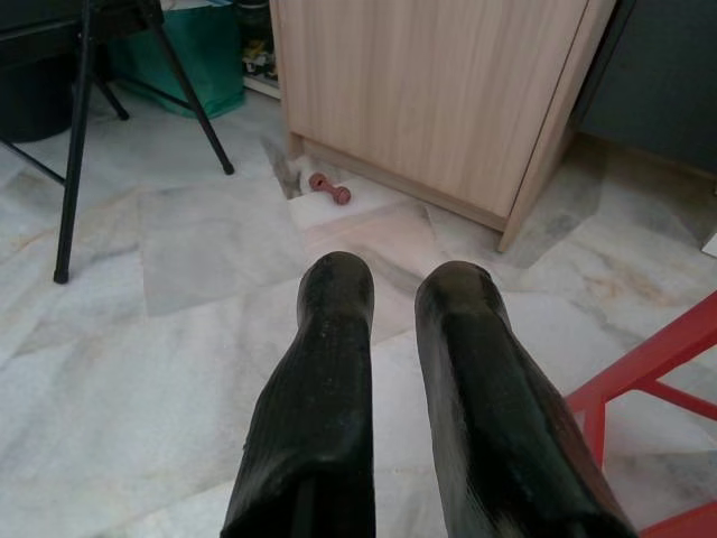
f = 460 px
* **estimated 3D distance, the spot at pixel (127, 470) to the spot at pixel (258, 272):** 385 mm
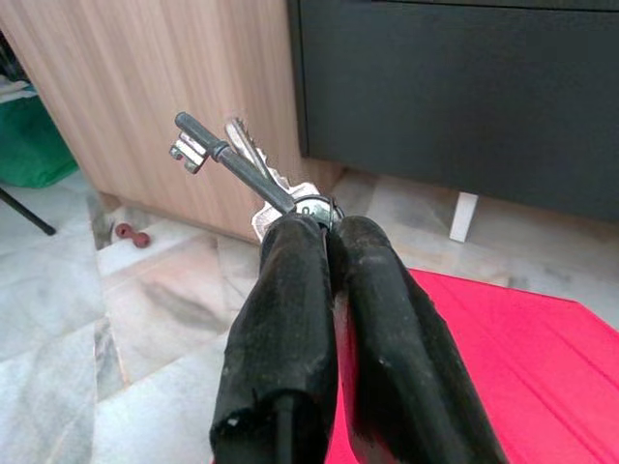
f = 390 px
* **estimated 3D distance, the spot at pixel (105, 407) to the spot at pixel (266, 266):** 791 mm
